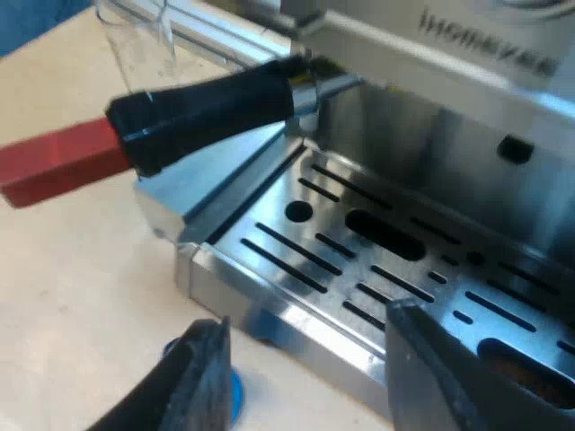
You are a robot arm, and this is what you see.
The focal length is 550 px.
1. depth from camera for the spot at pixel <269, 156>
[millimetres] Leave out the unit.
402
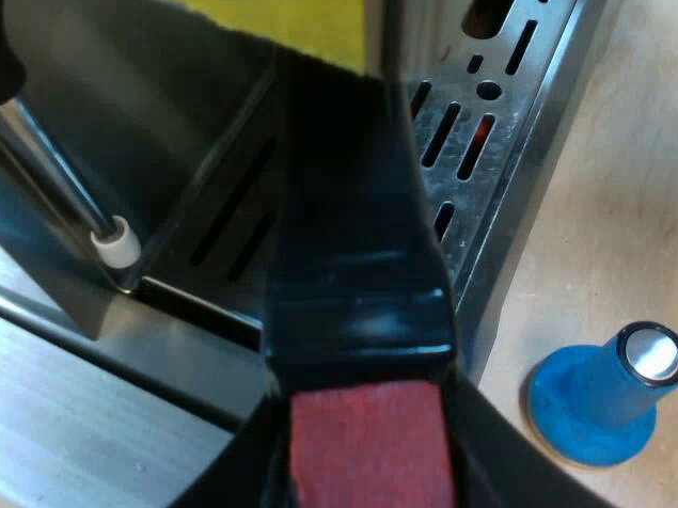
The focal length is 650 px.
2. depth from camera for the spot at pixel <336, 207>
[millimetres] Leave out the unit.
94
